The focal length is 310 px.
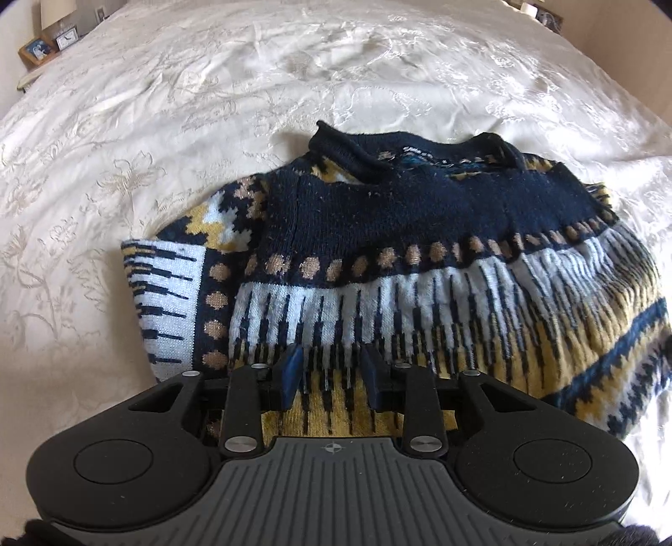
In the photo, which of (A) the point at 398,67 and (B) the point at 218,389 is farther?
(A) the point at 398,67

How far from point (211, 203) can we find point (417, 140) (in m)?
0.169

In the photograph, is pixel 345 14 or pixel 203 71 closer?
pixel 203 71

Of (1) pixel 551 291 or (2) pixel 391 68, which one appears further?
(2) pixel 391 68

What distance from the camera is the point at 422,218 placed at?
186 mm

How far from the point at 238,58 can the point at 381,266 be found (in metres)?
0.369

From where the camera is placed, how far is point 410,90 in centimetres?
29.8

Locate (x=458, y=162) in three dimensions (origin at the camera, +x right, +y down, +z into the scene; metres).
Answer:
(0.109, -0.103, 0.245)

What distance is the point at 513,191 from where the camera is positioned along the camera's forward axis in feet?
0.716

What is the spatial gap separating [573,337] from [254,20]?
2.217 feet

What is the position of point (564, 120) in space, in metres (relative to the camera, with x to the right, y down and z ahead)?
(0.347, -0.239, 0.326)

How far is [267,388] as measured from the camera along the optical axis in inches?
3.48

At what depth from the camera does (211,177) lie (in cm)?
21.2

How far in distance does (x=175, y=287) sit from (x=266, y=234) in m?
0.061

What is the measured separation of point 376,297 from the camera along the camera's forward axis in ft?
0.535

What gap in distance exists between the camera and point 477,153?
0.253 metres

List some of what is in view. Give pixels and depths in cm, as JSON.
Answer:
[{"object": "white embroidered bedspread", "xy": [209, 105], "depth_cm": 26.4}, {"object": "knitted sweater", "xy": [378, 260], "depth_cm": 17.2}]

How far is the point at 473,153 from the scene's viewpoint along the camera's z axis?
9.97 inches
